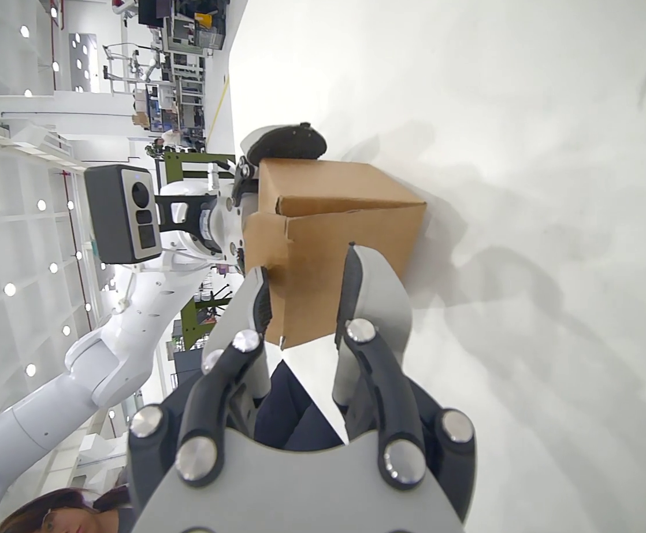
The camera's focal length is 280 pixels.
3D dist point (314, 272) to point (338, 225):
25 millimetres
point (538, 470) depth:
122 millimetres
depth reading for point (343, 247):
137 millimetres
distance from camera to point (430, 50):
147 millimetres
